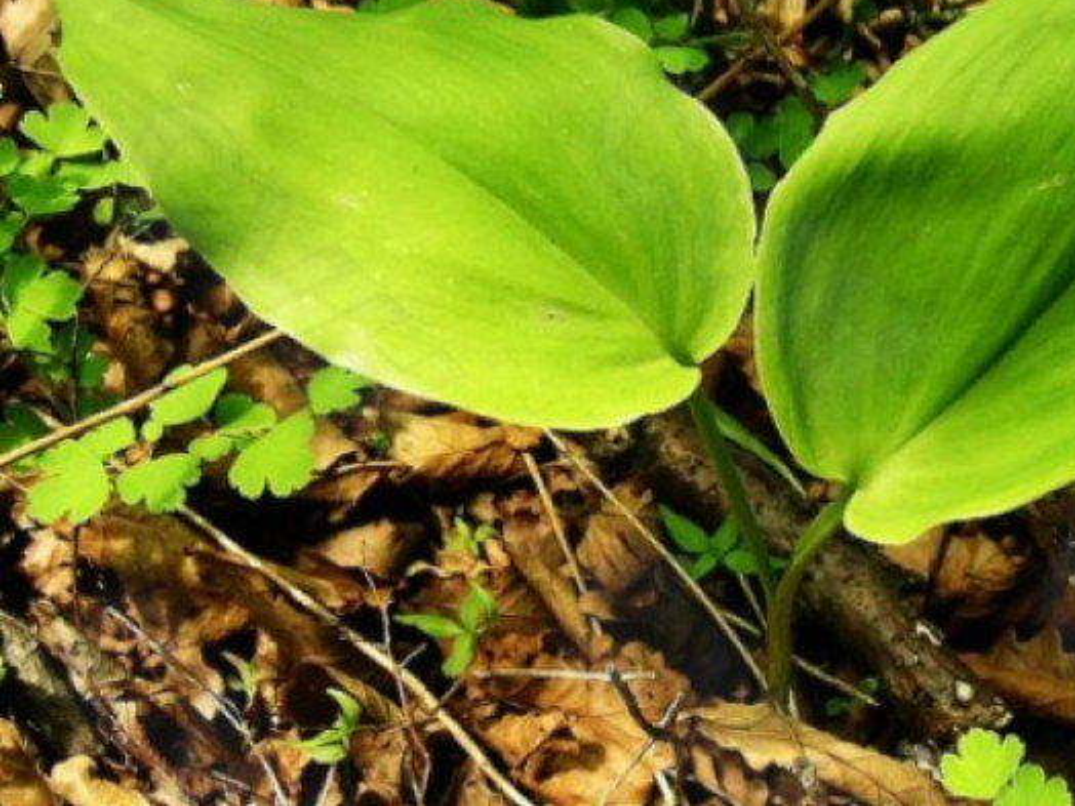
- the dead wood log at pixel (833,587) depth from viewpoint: 47.9 cm
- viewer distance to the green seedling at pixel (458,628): 47.7 cm
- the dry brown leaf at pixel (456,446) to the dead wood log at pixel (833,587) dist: 10.0 cm
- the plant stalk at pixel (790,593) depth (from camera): 44.7 cm
